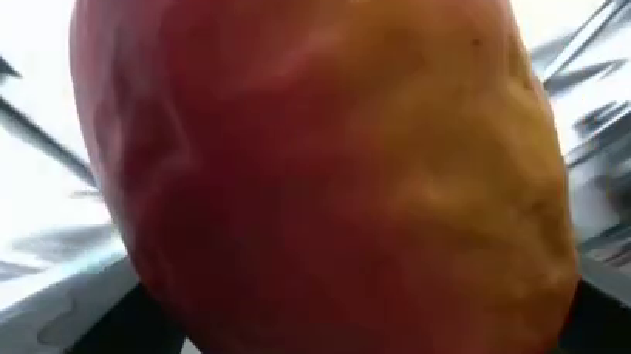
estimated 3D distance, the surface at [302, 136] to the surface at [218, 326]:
3 centimeters
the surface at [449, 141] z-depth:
7 centimeters
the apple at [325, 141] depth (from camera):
6 centimeters
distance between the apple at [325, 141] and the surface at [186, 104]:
2 centimeters
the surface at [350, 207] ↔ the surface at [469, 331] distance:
3 centimeters
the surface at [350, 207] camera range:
7 centimeters
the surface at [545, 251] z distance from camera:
7 centimeters
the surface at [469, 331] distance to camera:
8 centimeters
